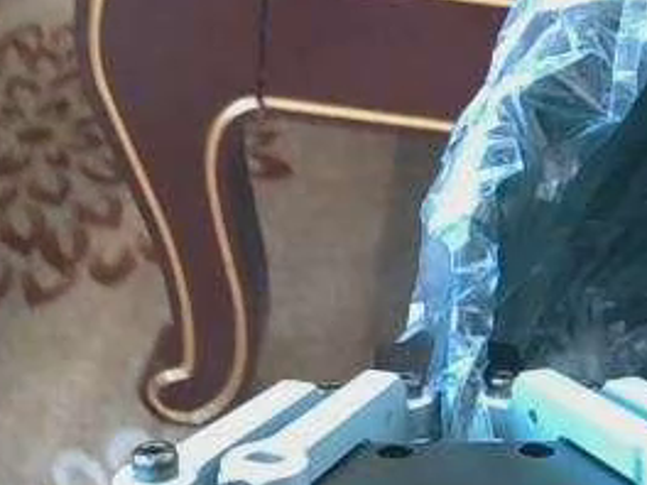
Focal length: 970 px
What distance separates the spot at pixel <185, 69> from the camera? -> 62.2cm
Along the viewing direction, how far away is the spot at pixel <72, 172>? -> 110.9cm
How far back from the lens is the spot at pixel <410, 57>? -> 58.0cm
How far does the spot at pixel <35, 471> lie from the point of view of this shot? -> 80.0cm
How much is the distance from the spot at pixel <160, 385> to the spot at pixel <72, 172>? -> 37.6cm
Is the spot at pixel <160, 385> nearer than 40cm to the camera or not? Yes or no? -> no
